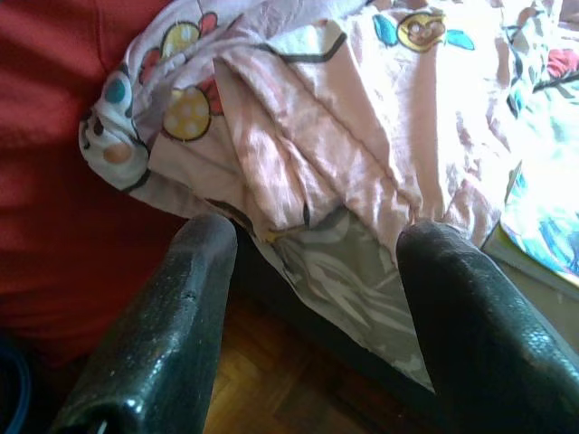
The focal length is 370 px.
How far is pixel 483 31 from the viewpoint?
520mm

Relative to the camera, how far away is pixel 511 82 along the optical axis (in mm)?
485

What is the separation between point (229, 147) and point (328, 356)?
54.7cm

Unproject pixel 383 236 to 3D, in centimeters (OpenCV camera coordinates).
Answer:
(10.2, 2.1, 38.9)

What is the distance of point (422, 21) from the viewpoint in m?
0.49

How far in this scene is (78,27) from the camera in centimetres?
37.6

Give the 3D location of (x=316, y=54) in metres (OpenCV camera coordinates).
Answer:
(0.033, -0.187, 0.418)

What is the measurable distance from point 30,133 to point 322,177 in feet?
1.05

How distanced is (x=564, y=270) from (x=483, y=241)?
79 mm

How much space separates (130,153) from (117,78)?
8.6 cm

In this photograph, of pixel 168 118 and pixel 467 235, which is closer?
pixel 467 235

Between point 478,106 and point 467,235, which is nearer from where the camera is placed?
point 467,235

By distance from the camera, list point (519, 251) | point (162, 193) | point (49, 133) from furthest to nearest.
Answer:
point (162, 193)
point (49, 133)
point (519, 251)

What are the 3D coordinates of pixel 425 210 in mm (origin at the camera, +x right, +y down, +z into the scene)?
(145, -7, 382)

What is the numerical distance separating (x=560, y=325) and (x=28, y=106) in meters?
0.59

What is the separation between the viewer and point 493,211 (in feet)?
1.24

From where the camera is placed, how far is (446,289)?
0.07 m

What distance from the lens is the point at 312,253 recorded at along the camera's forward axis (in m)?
0.47

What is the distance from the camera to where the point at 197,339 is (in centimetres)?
6.2

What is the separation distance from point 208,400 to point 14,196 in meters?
0.47

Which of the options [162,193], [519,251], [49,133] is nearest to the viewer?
[519,251]

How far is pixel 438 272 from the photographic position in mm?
79

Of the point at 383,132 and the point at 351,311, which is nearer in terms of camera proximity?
the point at 383,132
